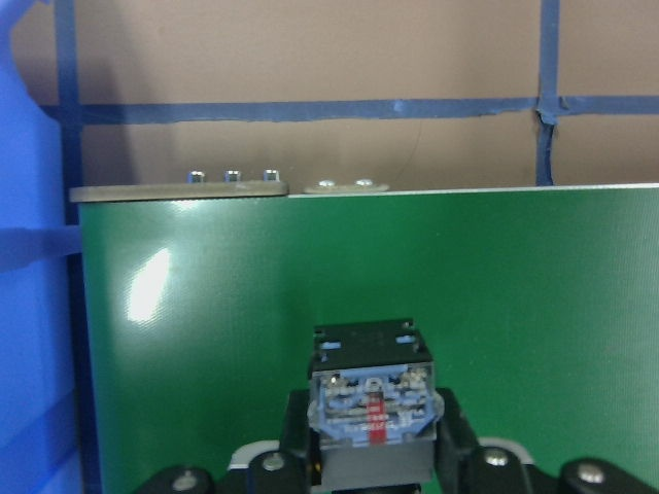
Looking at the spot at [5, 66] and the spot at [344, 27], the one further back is the spot at [344, 27].
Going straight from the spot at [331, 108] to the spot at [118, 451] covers 7.1 in.
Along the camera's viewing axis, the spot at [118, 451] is 7.1 in out.
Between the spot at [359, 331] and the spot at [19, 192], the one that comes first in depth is the spot at [359, 331].
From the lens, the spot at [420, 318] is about 7.2 in away.
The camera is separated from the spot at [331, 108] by 9.7 in.
